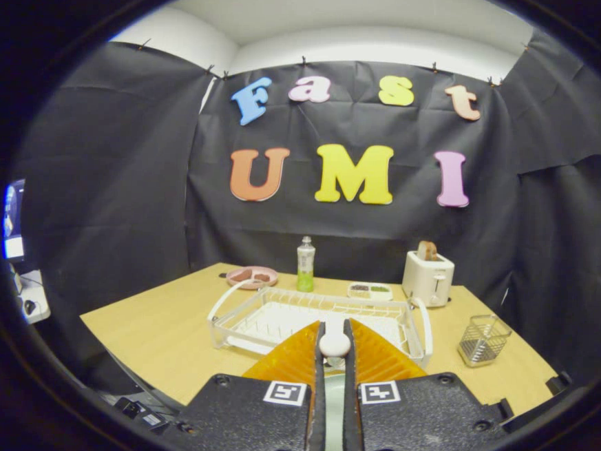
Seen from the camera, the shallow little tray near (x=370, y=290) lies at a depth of 28.6 in.
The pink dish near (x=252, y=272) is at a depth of 34.3 in.
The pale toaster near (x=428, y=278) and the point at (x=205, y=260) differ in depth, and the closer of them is the pale toaster near (x=428, y=278).
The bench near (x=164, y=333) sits 14.9 in from the camera.
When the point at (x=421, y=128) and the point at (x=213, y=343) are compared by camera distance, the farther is the point at (x=421, y=128).
